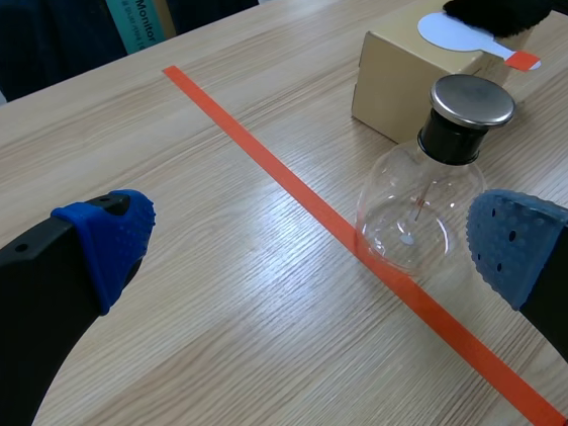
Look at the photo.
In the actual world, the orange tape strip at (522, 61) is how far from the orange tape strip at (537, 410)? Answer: 26.5cm.
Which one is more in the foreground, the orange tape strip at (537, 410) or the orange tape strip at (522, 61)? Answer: The orange tape strip at (537, 410).
